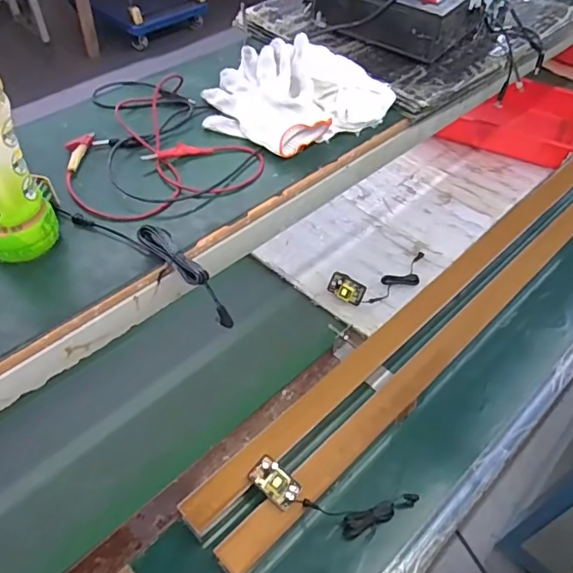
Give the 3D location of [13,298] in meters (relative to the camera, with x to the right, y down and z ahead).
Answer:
(-0.247, 0.010, 0.467)

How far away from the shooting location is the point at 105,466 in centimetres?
84.3

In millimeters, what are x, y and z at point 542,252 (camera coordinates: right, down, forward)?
(541, -72, 1090)

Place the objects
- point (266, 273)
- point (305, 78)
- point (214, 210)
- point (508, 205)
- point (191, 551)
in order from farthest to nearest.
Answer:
point (508, 205)
point (266, 273)
point (191, 551)
point (305, 78)
point (214, 210)

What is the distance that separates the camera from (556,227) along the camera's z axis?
1154mm

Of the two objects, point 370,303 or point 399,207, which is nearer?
point 370,303

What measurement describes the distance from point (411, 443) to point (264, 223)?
1.670 ft

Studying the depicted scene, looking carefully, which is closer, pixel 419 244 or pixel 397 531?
pixel 397 531

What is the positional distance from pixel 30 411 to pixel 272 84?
64.5 centimetres

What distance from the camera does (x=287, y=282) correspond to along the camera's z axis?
3.572ft

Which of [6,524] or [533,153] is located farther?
[533,153]

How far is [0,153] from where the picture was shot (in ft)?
1.327

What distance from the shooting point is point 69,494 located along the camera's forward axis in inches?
31.85

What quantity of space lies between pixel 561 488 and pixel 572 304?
474 mm

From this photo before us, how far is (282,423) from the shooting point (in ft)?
2.732

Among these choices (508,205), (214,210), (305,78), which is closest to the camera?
(214,210)

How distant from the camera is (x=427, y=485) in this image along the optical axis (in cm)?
80.5

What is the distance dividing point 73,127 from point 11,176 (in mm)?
236

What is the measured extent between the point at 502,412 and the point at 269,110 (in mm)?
642

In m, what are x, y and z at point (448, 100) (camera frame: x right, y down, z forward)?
(0.216, -0.249, 0.690)

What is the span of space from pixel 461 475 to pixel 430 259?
467 mm

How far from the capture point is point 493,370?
970 millimetres

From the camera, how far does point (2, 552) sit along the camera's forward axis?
0.740 metres
